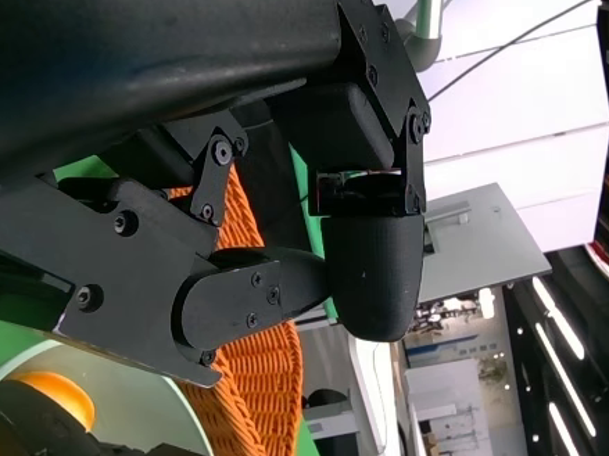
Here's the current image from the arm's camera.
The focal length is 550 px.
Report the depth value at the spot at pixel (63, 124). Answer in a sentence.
Seen from the camera, the spot at pixel (63, 124) lies at a depth of 6.3 centimetres.
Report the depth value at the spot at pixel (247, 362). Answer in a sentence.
Seen from the camera, the spot at pixel (247, 362) lies at a depth of 55.4 centimetres.
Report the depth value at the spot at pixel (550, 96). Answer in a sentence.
Seen from the camera, the spot at pixel (550, 96) lies at a depth of 197.0 centimetres.
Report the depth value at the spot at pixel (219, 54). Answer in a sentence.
Seen from the camera, the spot at pixel (219, 54) lies at a depth of 7.4 centimetres.
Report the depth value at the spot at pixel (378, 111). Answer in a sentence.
Seen from the camera, the spot at pixel (378, 111) lies at a depth of 12.1 centimetres.
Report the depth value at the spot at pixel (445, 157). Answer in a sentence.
Seen from the camera, the spot at pixel (445, 157) lies at a depth of 207.0 centimetres.
